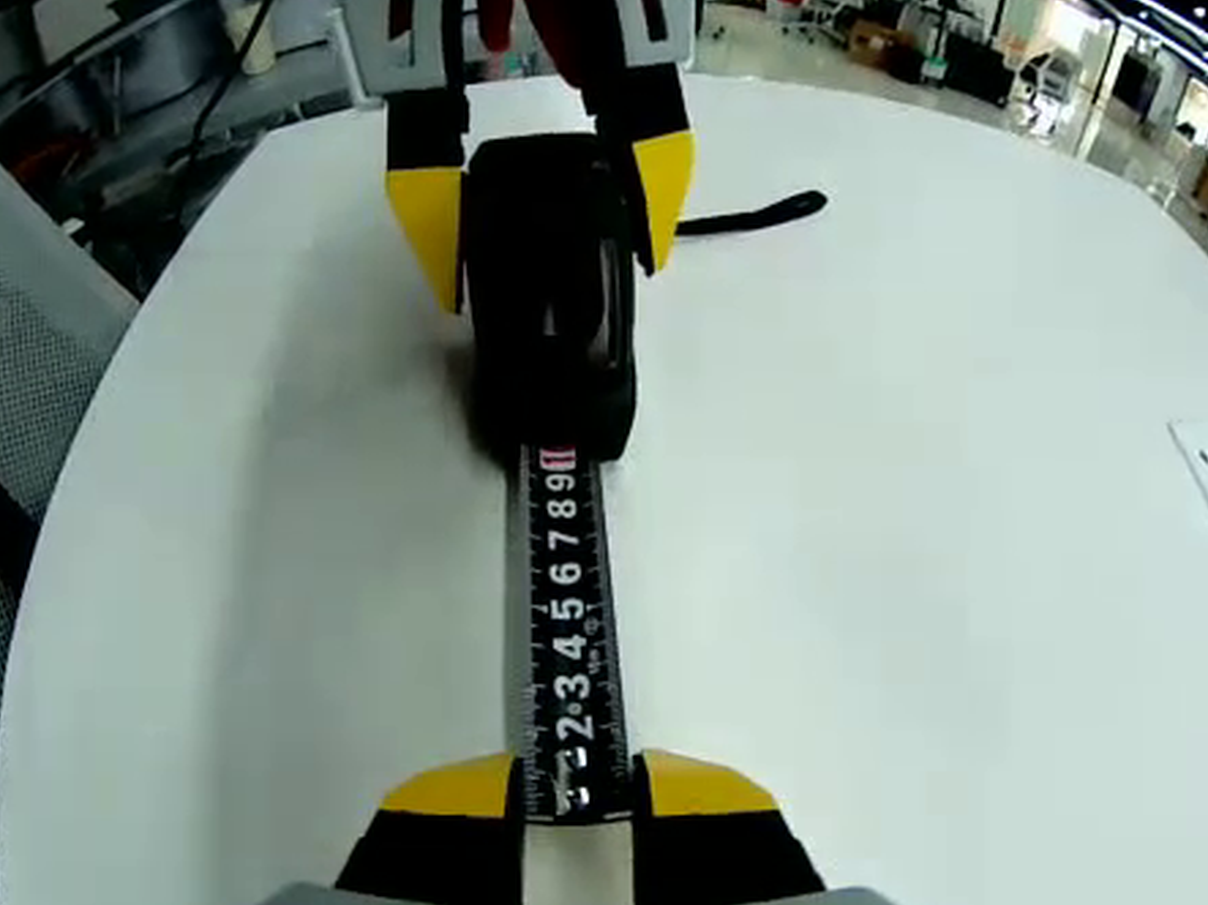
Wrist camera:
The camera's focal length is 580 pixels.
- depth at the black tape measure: 5 inches
